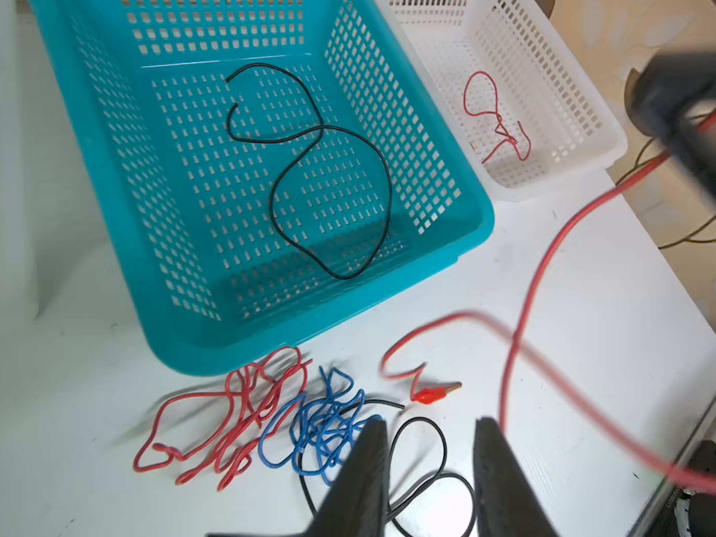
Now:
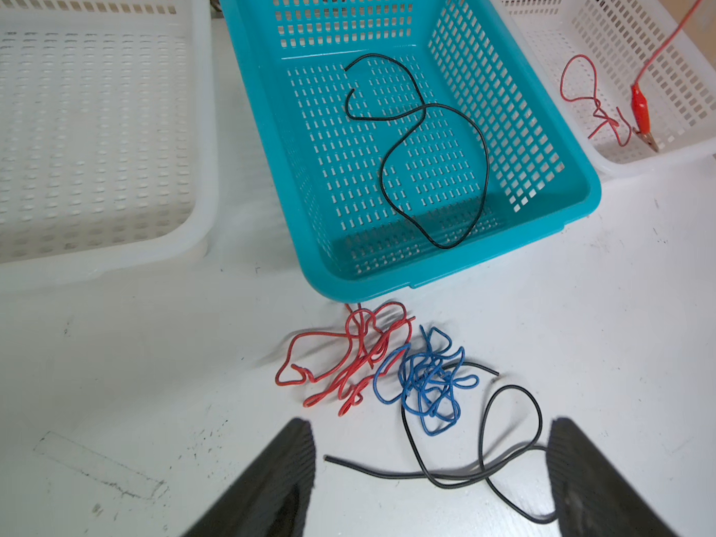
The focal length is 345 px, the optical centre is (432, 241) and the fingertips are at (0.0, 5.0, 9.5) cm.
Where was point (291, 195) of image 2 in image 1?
[135, 253]
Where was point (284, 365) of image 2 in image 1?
[145, 446]
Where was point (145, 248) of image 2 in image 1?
out of view
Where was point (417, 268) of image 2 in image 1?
[313, 315]
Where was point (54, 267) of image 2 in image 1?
out of view
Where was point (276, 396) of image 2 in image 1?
[138, 481]
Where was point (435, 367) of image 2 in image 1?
[331, 416]
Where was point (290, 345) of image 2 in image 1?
[157, 416]
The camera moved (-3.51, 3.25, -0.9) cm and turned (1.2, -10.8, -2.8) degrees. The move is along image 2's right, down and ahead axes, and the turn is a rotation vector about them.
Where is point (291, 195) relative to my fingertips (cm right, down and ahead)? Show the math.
In image 1: (135, 253)
Lens distortion: small
Without the rotation = (135, 253) rotated by (-1.2, 10.8, 2.8) degrees = (233, 247)
Shift in x = 233 − 291 = -58 px
Pixels from centre = 233 − 432 = -199 px
Depth = (focal length × move right − pixels from centre × move ahead) ÷ shift = (345 × (-3.51) − (-199) × (-0.9)) ÷ (-58) = (-1210.95 − 179.1) ÷ (-58) = -1390.05 ÷ (-58) = 24.0 cm
Right of the camera ≈ -9.8 cm
Down from the camera ≈ -3.0 cm
From the fingertips = (right, down, depth) − fingertips = (-9.8, -3.0, 24.0) − (0.0, 5.0, 9.5) = (-9.8, -8.0, 14.5) cm
Between the fingers? no
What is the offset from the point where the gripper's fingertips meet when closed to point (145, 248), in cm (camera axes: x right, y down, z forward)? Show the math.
In image 1: out of view, so can't triangulate
Estimated depth ≈ 19.9 cm
Right of the camera = (x − centre x) × depth ÷ focal length = (145 − 432) × 19.9 ÷ 345 = -16.6 cm
Down from the camera = (y − centre y) × depth ÷ focal length = (248 − 241) × 19.9 ÷ 345 = 0.4 cm
From the fingertips = (right, down, depth) − fingertips = (-16.6, 0.4, 19.9) − (0.0, 5.0, 9.5) = (-16.6, -4.6, 10.4) cm
Between the fingers? no
